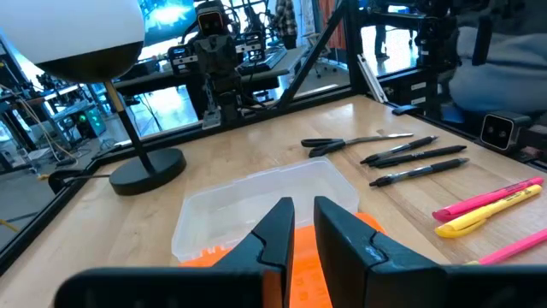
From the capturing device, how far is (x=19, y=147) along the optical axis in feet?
10.643

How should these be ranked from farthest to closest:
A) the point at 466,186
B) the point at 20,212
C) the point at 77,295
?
the point at 20,212 > the point at 466,186 > the point at 77,295

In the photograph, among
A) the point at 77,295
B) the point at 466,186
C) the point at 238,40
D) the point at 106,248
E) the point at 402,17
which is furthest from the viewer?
the point at 402,17

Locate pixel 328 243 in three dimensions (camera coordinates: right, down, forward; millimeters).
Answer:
(16, 27, 86)

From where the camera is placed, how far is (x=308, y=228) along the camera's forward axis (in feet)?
0.921

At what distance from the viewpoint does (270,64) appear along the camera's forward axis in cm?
105.1

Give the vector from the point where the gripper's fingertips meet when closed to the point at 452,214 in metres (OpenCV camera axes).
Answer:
(0.177, 0.042, 0.182)

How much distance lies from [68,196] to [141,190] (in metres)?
0.185

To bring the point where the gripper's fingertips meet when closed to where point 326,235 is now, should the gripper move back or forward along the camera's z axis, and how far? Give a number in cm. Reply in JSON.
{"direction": "back", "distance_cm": 2.2}

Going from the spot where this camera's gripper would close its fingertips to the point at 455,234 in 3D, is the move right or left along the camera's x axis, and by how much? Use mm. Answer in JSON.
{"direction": "right", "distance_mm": 168}

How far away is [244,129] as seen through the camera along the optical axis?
0.712 m

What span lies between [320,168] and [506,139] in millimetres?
247

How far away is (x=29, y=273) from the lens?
1.242 ft

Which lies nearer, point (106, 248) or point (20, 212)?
point (106, 248)

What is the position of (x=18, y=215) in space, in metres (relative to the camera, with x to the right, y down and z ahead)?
(-2.296, 0.519, 2.446)

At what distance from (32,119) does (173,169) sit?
3892 mm

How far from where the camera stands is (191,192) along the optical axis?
0.479 meters

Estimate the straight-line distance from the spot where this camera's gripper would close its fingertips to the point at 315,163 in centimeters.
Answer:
30.0

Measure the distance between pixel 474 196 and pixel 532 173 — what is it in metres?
0.081

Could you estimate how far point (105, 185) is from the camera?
592 mm

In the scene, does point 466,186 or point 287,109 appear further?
point 287,109

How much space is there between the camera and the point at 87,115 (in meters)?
3.817

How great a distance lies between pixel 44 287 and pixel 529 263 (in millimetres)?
527

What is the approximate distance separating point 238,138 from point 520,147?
510 mm

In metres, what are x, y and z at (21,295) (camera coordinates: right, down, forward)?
(-0.317, 0.173, 0.343)

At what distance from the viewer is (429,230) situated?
0.947 feet
